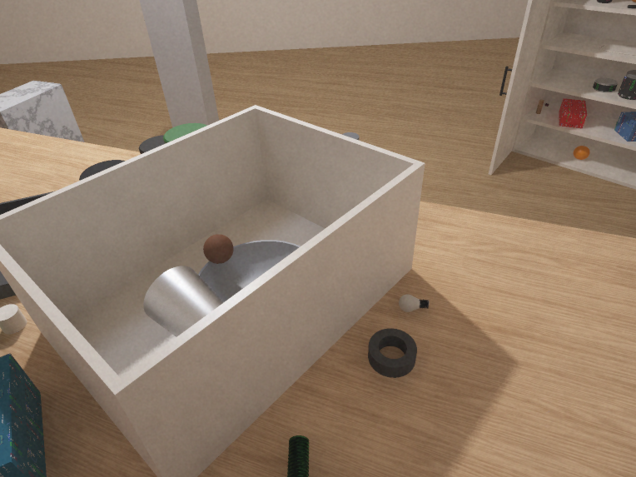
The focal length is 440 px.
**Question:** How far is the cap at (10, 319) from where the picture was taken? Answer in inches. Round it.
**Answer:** 22 in

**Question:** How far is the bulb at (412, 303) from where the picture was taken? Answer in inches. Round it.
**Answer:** 22 in

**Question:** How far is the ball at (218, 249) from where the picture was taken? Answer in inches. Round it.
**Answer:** 23 in

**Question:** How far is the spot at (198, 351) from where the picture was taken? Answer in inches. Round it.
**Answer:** 14 in

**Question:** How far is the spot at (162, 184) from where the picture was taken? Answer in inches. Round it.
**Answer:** 24 in

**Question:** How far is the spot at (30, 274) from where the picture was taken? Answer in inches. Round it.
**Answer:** 20 in

